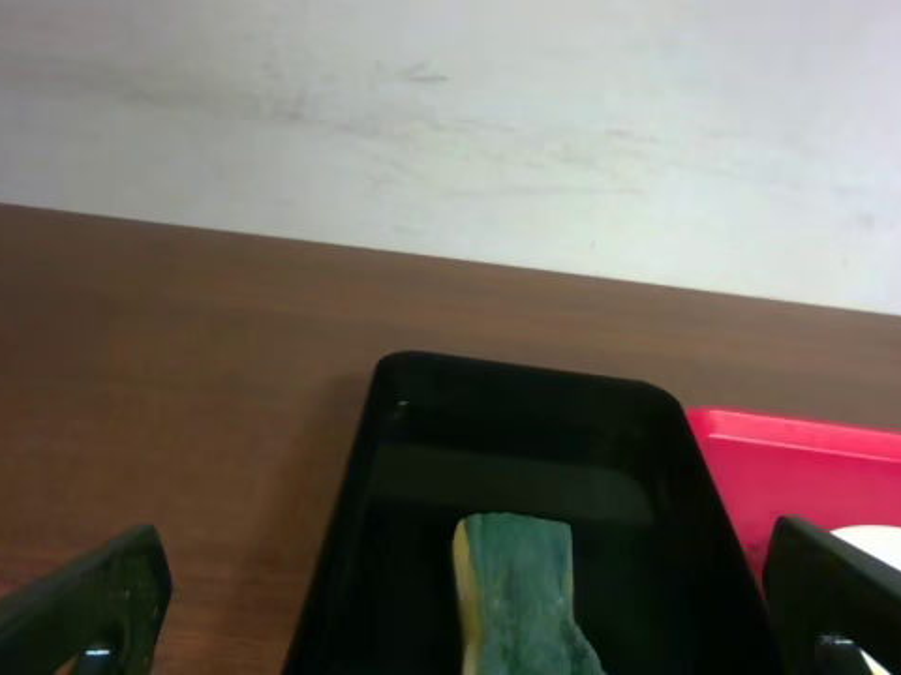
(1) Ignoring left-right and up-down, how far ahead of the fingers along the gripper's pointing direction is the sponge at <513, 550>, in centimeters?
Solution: The remaining forward travel before the fingers are even with the sponge at <513, 550> is 13.1 cm.
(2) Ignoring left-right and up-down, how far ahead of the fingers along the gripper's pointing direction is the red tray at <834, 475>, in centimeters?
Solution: The remaining forward travel before the fingers are even with the red tray at <834, 475> is 24.8 cm.
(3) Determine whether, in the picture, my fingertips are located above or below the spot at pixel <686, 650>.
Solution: In the picture, the fingertips are above the spot at pixel <686, 650>.
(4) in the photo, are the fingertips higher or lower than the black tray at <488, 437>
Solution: In the photo, the fingertips appear lower than the black tray at <488, 437>.
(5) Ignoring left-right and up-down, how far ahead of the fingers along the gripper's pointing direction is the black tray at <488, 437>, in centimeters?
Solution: The remaining forward travel before the fingers are even with the black tray at <488, 437> is 24.5 cm.
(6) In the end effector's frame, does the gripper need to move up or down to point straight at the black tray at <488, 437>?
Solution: For pointing at the black tray at <488, 437>, the required vertical shift in the gripper frame is down.
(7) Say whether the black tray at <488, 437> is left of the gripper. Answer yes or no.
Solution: No.
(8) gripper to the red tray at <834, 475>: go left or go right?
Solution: Compared with the jaws, the red tray at <834, 475> is off to the right.
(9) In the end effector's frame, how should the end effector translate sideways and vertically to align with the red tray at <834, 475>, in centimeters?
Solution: In the end effector's frame, pointing the fingers straight at the red tray at <834, 475> calls for a shift of 23.9 cm to the right and 18.4 cm down.
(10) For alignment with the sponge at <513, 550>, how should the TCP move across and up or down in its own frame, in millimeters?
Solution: The in-plane displacement from the gripper axis to the sponge at <513, 550> amounts to 19 mm to the right and 132 mm down.
